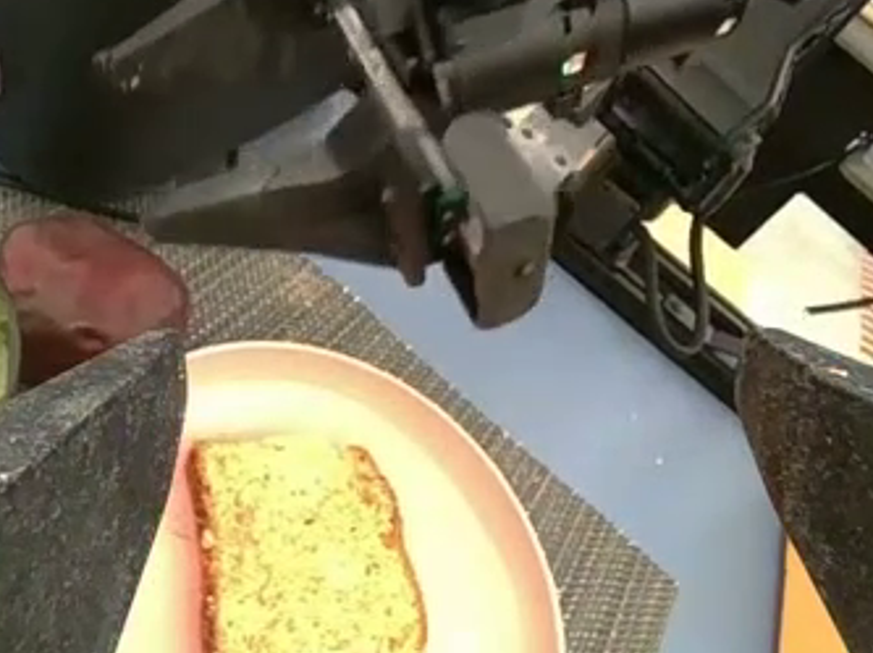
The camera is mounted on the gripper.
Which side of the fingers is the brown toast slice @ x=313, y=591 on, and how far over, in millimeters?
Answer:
left by 39
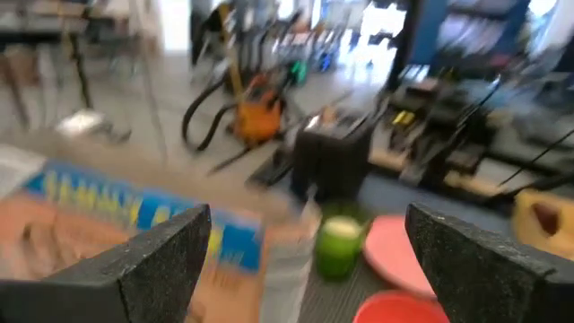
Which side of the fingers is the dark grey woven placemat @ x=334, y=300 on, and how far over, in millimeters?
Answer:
right by 59
